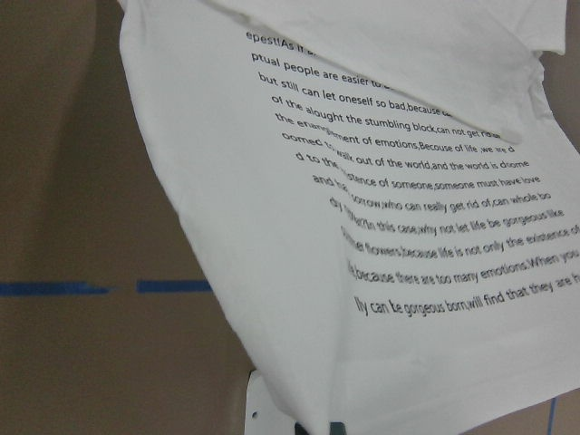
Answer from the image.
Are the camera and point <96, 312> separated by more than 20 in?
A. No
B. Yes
A.
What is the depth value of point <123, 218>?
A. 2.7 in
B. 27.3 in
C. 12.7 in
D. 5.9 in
C.
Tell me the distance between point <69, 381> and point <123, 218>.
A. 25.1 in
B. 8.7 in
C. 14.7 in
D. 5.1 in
D.
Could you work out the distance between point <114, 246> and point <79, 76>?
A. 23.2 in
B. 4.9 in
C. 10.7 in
B.
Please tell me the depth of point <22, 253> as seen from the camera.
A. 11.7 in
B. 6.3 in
A.
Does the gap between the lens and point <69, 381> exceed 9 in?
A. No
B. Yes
B.
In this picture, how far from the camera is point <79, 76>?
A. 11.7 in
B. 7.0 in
A.
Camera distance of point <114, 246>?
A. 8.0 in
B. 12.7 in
B.
